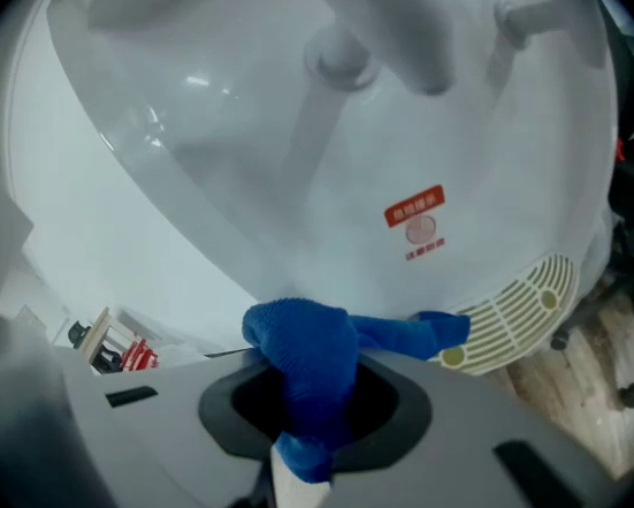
what depth is point column 300, row 377 at
Answer in cm. Digits only.
Answer: 6.5
What's the distance from my viewpoint to point column 163, row 331? Answer in cm. Digits only.
Answer: 73.5
Tell me the distance from the viewpoint to point column 414, row 397. Answer in cm. Digits only.
Answer: 4.7
Identify whichever of point column 319, row 366 and point column 155, row 296 lies farther from the camera.
Answer: point column 155, row 296
